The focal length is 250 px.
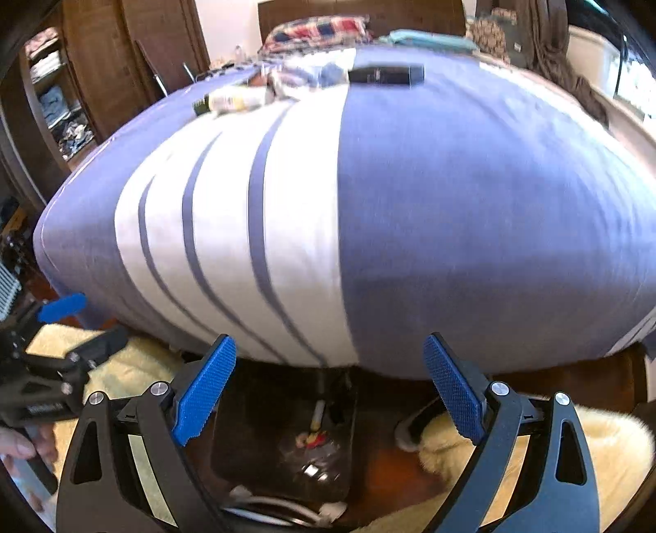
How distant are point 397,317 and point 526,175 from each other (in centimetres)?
12.1

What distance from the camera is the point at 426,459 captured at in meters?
0.29

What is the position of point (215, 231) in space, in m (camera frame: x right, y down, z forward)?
(-0.069, -0.024, 0.144)

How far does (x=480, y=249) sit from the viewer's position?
0.376 ft

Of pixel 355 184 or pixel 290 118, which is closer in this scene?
pixel 355 184

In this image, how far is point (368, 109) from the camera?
0.16 m

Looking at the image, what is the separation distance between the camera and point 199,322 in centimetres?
22.3

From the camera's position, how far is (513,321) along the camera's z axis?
0.13m

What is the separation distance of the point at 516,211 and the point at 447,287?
6.0 cm

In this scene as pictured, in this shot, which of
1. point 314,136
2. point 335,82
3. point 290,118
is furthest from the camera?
point 335,82

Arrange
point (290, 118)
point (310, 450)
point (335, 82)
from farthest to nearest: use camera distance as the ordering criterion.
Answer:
point (310, 450) → point (335, 82) → point (290, 118)

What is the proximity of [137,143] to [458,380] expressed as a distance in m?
0.47

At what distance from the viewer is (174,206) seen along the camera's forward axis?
0.487 ft

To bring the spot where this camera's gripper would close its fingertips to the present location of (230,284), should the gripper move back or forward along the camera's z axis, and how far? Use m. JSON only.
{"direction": "forward", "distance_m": 0.029}

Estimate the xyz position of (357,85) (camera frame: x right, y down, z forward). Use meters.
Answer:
(0.031, -0.191, 0.211)

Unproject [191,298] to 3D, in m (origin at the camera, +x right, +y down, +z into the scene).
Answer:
(-0.110, 0.023, 0.184)

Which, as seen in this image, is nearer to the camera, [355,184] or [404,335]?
[355,184]

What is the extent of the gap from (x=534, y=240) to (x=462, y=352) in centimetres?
9.7

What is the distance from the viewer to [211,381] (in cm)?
8.3

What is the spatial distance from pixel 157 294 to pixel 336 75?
281 mm

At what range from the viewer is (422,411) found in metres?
0.42

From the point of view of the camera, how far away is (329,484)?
0.37 metres

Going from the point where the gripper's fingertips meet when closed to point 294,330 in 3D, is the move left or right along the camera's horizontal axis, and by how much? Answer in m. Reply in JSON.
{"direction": "left", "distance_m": 0.027}

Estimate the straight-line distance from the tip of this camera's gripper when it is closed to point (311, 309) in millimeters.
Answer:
35

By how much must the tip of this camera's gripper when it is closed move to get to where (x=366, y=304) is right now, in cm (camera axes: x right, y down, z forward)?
(2.2, -1.6, 1.6)

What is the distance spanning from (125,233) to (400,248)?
0.704 feet
